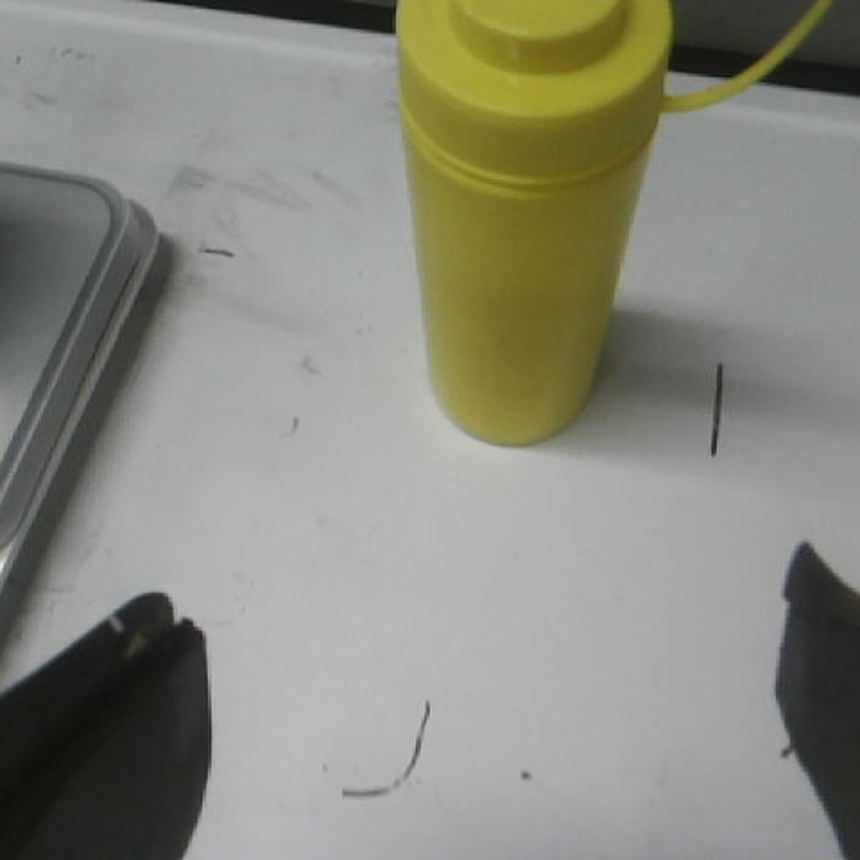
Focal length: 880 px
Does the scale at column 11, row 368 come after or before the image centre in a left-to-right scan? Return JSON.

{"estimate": "before"}

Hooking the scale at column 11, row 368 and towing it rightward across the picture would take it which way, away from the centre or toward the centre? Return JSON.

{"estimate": "toward the centre"}

